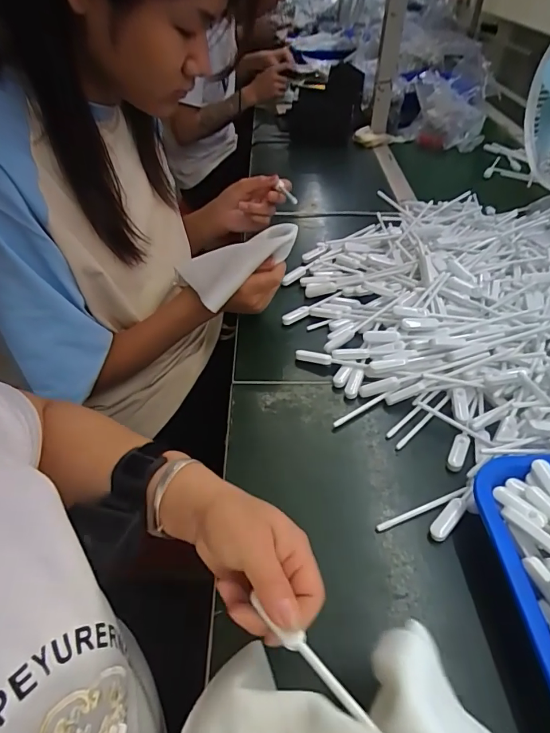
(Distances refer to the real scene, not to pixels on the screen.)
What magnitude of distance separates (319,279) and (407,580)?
0.424 metres

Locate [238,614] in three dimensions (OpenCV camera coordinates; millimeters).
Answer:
(-24, 162, 283)

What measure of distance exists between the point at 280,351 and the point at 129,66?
344 millimetres

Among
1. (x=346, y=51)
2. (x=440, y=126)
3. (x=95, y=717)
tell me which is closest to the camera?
(x=95, y=717)

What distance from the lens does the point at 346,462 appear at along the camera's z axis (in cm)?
43.3

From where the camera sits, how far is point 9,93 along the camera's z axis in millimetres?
419

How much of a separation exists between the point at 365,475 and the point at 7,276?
0.427 meters

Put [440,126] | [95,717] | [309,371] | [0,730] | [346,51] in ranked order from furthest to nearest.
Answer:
[346,51] → [440,126] → [309,371] → [95,717] → [0,730]

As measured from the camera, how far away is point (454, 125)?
1.058 meters

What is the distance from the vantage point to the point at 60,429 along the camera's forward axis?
1.231 ft

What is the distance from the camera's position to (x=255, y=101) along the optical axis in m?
1.402

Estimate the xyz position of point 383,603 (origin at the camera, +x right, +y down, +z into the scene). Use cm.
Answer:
(8.6, 18.7, 34.2)

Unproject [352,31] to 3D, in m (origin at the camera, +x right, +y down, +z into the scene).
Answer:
(0.316, -1.374, 1.781)

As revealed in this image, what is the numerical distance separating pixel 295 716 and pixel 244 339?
406mm

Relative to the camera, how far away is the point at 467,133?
1.034 meters

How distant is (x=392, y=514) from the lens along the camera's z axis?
1.296 ft

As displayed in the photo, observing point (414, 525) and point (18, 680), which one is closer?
point (18, 680)

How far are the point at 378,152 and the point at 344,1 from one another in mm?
966

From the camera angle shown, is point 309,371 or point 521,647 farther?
point 309,371

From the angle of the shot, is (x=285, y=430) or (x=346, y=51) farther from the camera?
(x=346, y=51)

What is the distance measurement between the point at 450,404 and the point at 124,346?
1.351 ft

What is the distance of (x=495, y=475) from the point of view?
376 millimetres

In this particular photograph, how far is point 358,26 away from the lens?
1.710 m
